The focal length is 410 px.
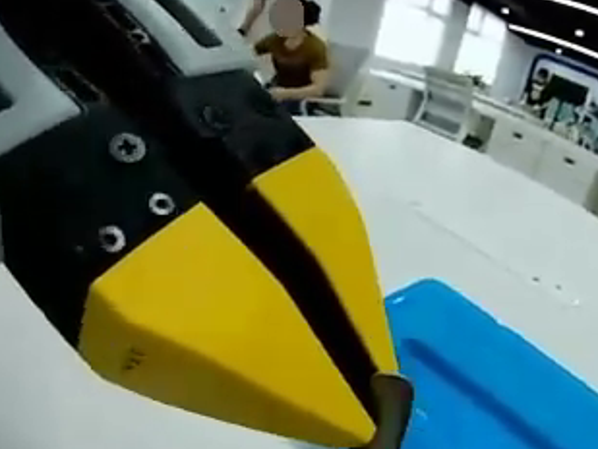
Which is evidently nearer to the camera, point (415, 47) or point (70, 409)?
point (70, 409)

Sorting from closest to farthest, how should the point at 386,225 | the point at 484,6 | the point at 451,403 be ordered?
the point at 451,403
the point at 386,225
the point at 484,6

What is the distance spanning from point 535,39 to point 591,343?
6516mm

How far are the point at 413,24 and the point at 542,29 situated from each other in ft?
7.289

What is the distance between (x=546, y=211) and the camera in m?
0.700

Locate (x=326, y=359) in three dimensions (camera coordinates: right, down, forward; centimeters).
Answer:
(0.4, 2.0, 5.8)

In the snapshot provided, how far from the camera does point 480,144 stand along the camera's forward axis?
266.0cm

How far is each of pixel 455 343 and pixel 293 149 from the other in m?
0.244

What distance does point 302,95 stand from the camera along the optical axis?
82.31 inches

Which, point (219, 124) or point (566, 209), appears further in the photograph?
point (566, 209)

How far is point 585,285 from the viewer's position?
0.448 metres

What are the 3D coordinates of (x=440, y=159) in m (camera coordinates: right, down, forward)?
(0.297, -0.147, 0.837)

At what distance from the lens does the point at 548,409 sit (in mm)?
212

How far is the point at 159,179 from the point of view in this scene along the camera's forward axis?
5.3 cm

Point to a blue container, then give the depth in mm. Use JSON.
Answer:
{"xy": [502, 424], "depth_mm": 225}

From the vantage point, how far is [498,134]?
2466 mm

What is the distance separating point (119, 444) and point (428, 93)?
307.4cm

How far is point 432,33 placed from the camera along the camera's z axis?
486.8 centimetres
